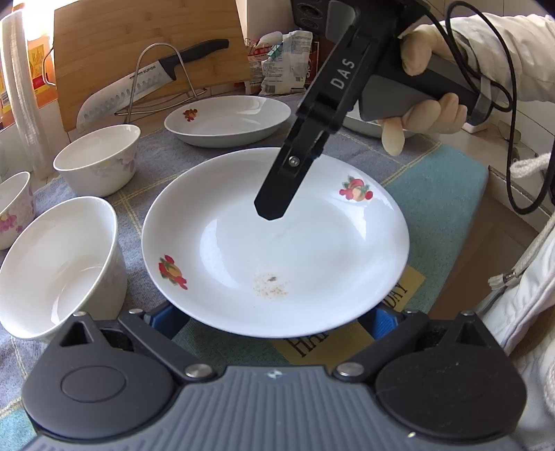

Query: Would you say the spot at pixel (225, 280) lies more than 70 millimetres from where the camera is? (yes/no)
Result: Yes
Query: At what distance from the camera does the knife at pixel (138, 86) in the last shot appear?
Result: 328 millimetres
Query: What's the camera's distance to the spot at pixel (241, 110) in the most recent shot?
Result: 393 millimetres
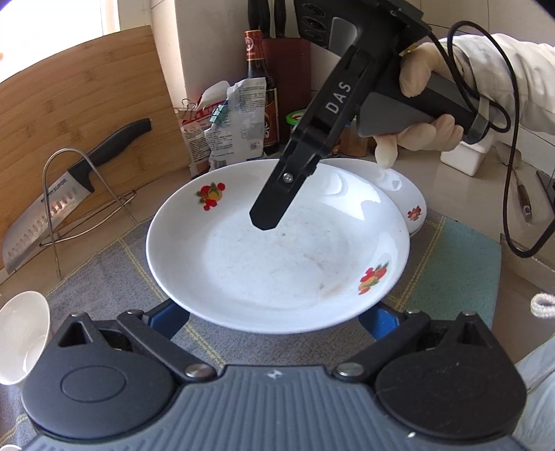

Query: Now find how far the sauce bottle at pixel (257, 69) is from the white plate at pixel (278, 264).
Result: 382 millimetres
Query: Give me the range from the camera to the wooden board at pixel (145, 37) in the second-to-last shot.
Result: 304 millimetres
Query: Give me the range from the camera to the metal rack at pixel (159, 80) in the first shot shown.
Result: 342 millimetres
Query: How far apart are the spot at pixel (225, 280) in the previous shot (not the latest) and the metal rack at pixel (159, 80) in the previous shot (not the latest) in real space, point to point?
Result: 373 millimetres
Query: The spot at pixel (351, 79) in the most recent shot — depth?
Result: 109 millimetres
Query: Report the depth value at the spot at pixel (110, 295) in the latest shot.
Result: 241 millimetres
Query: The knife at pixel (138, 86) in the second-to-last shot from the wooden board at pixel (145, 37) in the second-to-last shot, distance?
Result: 96 millimetres
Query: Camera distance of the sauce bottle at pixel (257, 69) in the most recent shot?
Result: 390 millimetres
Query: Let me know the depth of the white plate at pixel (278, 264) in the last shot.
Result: 168 millimetres
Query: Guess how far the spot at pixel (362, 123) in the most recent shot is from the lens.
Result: 172 millimetres
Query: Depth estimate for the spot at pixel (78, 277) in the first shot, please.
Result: 158 millimetres
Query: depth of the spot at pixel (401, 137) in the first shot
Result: 167 millimetres
